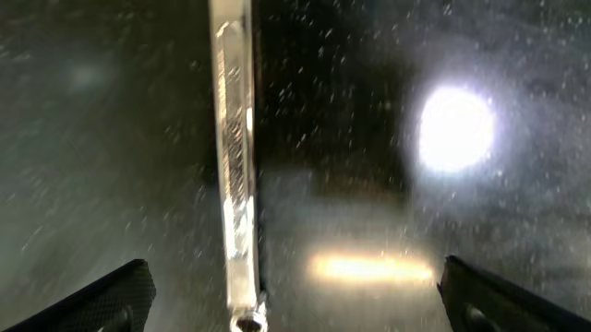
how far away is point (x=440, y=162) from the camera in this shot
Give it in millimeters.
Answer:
105 mm
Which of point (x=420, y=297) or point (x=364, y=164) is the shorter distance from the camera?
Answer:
point (x=364, y=164)
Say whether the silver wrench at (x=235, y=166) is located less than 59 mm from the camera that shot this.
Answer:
no
